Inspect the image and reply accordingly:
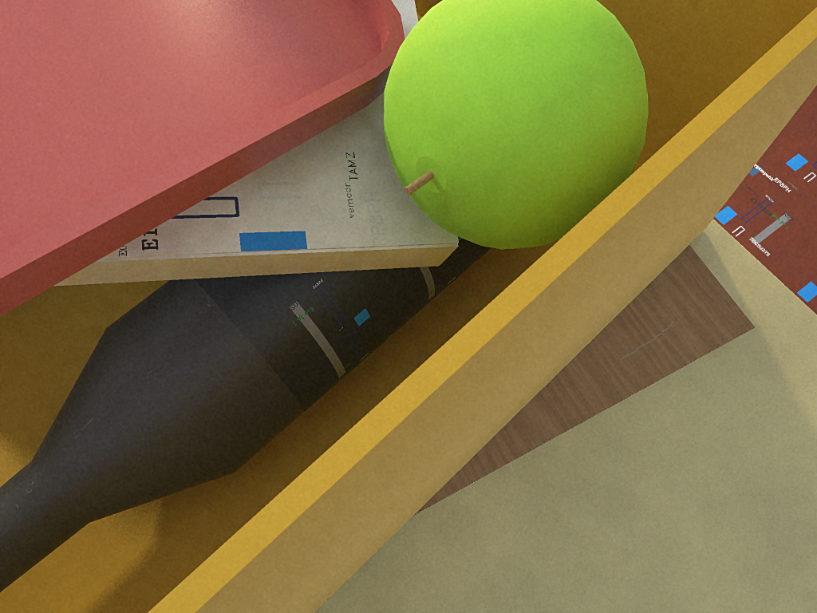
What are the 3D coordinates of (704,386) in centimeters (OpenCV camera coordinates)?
(13.7, 3.7, 30.5)

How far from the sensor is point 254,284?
24.1 centimetres

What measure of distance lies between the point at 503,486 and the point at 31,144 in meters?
0.22

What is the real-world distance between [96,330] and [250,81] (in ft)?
0.56

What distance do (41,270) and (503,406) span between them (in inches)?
6.13

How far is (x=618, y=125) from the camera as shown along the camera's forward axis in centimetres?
18.0

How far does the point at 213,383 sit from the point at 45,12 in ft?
0.42

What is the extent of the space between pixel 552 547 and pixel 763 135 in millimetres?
180

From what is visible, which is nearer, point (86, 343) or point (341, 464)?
point (341, 464)

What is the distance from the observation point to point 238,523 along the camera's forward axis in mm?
281

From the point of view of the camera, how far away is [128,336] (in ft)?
0.78

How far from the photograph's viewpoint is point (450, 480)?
289mm

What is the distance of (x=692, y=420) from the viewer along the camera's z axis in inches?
11.76

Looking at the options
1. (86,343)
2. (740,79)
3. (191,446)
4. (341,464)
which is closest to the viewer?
(341,464)

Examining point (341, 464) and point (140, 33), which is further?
point (140, 33)

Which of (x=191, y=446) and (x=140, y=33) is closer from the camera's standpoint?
(x=140, y=33)

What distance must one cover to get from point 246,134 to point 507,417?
16.3 centimetres

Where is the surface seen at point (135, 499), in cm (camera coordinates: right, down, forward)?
(-10.1, 7.1, 24.4)

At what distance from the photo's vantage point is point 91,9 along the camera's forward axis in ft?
0.67

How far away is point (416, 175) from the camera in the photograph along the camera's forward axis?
7.82 inches

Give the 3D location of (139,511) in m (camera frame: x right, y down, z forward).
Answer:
(-0.116, 0.088, 0.284)

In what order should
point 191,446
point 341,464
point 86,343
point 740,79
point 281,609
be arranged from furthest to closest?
point 86,343, point 191,446, point 281,609, point 740,79, point 341,464

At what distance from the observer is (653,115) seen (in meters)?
0.30
